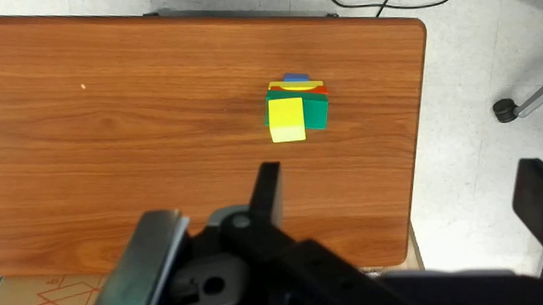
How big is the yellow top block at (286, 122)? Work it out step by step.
Physical size: about 3.7 cm
Edges: (284, 98), (288, 141)
Size in pixels = sqrt((288 - 284)^2 + (141 - 98)^2) = 43 px
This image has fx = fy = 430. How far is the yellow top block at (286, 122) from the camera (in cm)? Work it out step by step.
Depth = focal length * physical size / size in pixels = 430 * 3.7 / 43 = 37.0 cm
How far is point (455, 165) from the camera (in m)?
1.353
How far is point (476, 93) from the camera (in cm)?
128.1
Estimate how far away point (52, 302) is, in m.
0.564
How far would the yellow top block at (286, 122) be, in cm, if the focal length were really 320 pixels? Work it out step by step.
Depth = focal length * physical size / size in pixels = 320 * 3.7 / 43 = 27.5 cm
